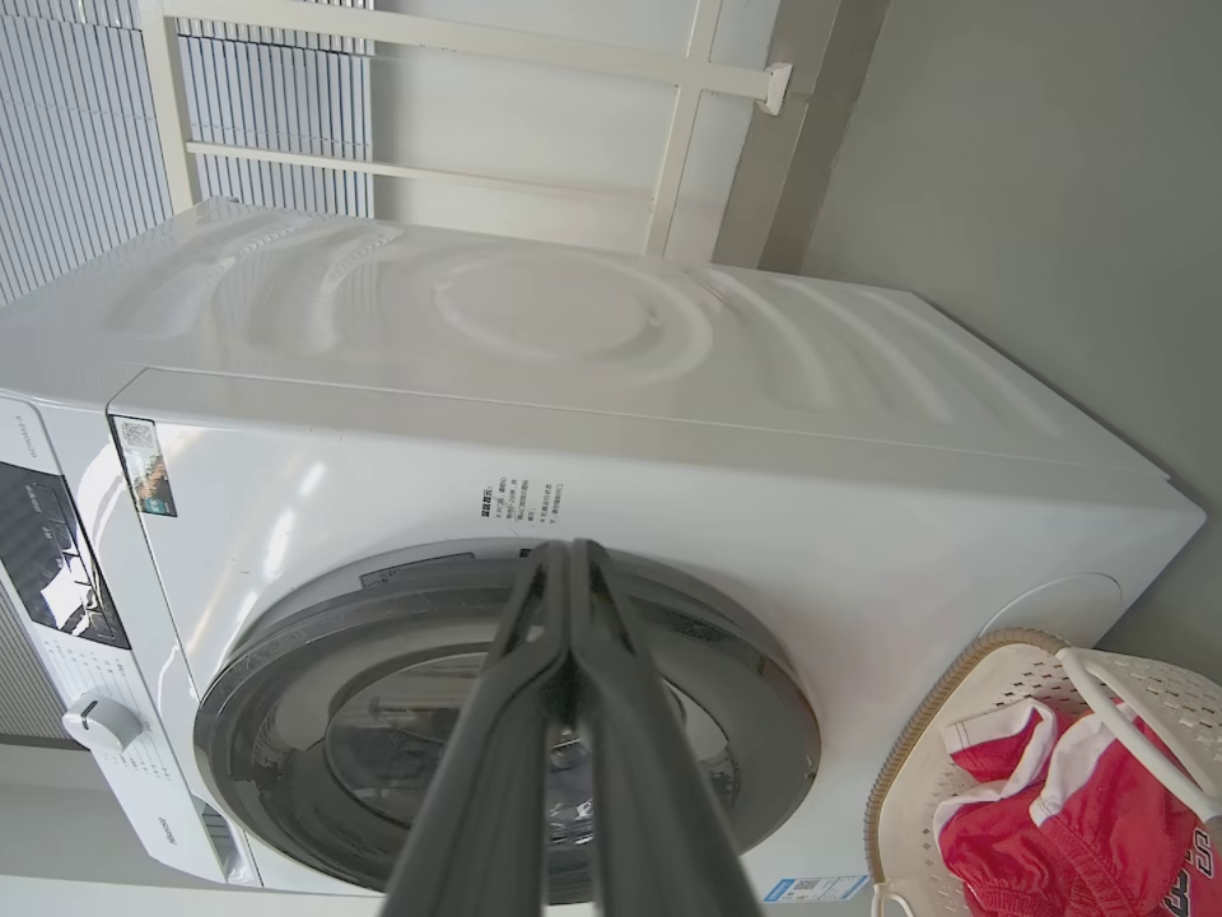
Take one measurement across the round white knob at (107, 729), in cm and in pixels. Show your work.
True size: about 5.6 cm
Opposite edges: (77, 700), (124, 746)
Apparent size = sqrt((124 - 77)^2 + (746 - 700)^2) = 66 px
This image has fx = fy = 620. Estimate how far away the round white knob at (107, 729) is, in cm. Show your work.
Distance from the camera = focal length * true size / apparent size = 620 * 5.6 / 66 = 52.6 cm
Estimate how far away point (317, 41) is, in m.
1.050
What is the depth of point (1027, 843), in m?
0.435
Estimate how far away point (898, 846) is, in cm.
53.1
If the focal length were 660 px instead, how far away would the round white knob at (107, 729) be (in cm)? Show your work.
Distance from the camera = focal length * true size / apparent size = 660 * 5.6 / 66 = 56.0 cm
